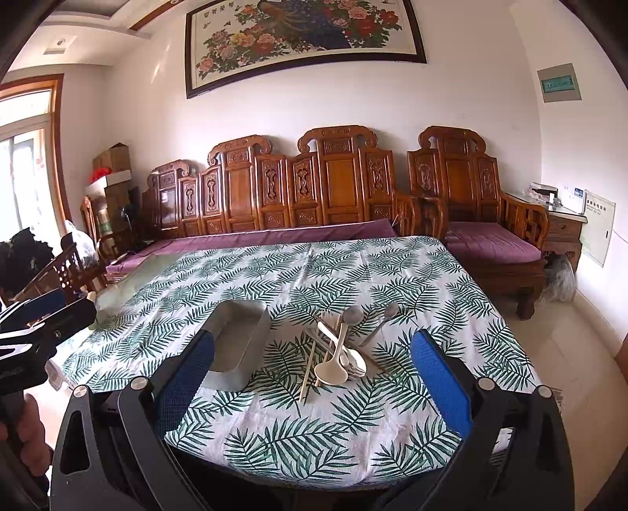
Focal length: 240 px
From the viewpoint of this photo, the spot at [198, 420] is 30.1 cm away.
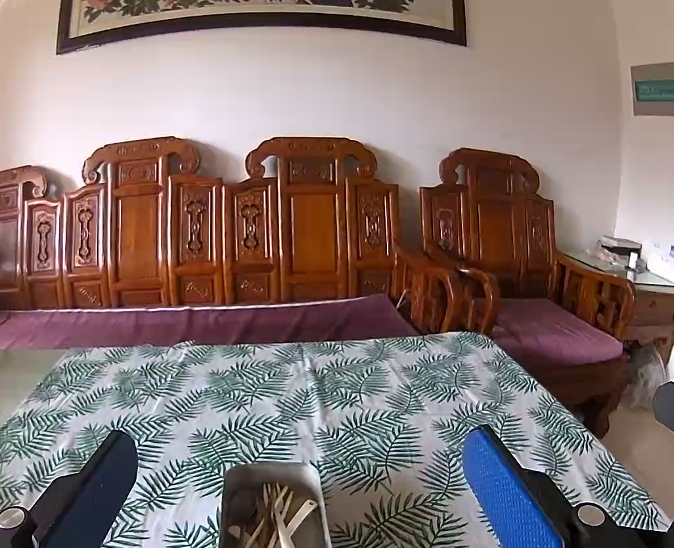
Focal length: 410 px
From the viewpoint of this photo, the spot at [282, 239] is 158.7 cm away.
